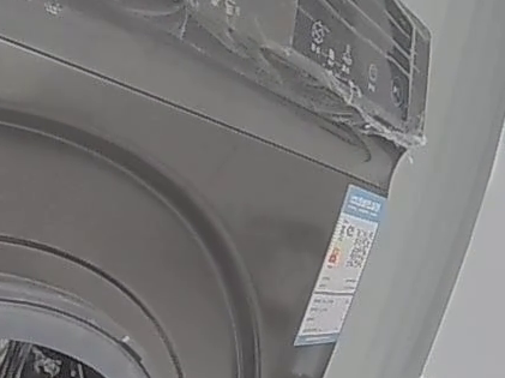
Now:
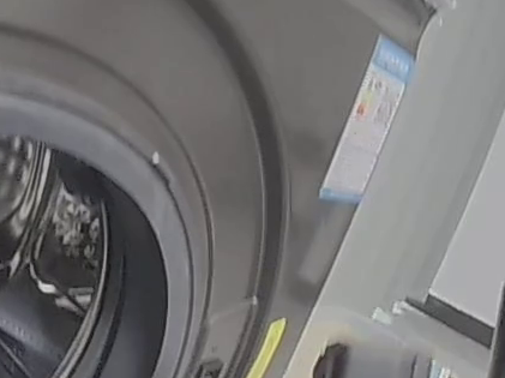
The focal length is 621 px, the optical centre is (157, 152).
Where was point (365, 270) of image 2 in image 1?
[354, 368]
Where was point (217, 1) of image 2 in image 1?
[183, 184]
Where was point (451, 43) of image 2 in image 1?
[429, 133]
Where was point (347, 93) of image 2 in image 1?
[319, 244]
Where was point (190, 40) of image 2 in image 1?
[156, 223]
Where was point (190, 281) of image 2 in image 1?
out of view
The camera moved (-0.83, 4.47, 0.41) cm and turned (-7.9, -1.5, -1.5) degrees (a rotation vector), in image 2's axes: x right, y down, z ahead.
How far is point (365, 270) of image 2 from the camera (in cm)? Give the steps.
In image 1: (354, 368)
Lens distortion: too large to triangulate
Depth by eye ~ 190.4 cm
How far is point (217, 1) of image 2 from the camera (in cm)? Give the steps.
In image 1: (183, 184)
Lens distortion: small
With the camera's turn undone = (183, 184) rotated by (7.9, 1.5, 1.5) degrees = (200, 99)
Shift in y = 99 - 1 = 98 px
Pixels from centre = 99 - 152 = -53 px
Depth = (focal length * move down - pixels from centre * move ahead) / shift = (621 * 4.47 - (-53) * 0.41) / 98 = (2775.87 - (-21.73)) / 98 = 2797.6 / 98 = 28.5 cm
